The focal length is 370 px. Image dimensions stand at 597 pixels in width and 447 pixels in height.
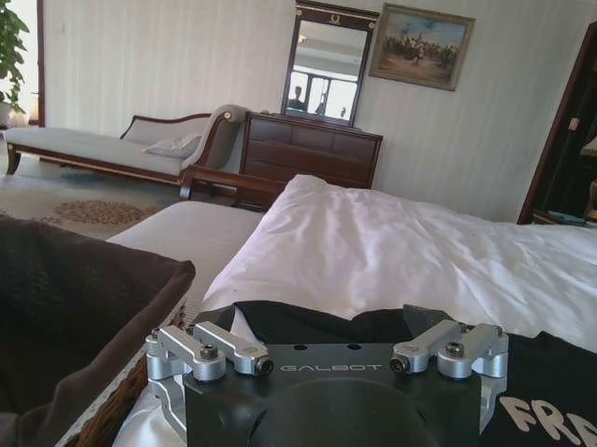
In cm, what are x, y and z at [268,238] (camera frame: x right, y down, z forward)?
(-6.4, 2.1, 74.1)

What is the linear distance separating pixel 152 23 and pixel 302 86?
4.832 feet

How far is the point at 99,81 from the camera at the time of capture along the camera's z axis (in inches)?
136.40

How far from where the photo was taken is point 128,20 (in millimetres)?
3310

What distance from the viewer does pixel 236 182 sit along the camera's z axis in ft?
5.472

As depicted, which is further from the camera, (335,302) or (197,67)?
(197,67)

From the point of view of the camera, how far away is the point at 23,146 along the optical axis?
2.916 m

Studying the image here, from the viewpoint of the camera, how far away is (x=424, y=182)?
355.2cm

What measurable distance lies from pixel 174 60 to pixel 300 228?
125.16 inches

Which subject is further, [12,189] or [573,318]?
[12,189]

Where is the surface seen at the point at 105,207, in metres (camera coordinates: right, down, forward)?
(-1.426, -0.156, 2.683)

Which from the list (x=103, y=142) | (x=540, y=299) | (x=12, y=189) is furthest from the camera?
(x=103, y=142)

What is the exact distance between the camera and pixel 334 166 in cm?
309.5

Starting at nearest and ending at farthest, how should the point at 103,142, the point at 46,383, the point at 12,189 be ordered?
1. the point at 46,383
2. the point at 12,189
3. the point at 103,142

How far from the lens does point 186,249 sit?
1087 millimetres

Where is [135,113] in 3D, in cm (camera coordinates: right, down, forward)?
(-158.6, -111.4, 352.4)

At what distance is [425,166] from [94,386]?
3568 mm

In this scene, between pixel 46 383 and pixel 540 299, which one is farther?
pixel 540 299

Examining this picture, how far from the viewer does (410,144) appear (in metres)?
3.469

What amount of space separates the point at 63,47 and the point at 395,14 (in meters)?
3.045

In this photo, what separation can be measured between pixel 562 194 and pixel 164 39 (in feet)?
12.761

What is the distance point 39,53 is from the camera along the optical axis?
3.426m

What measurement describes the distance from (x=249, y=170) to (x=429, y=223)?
2.129 meters
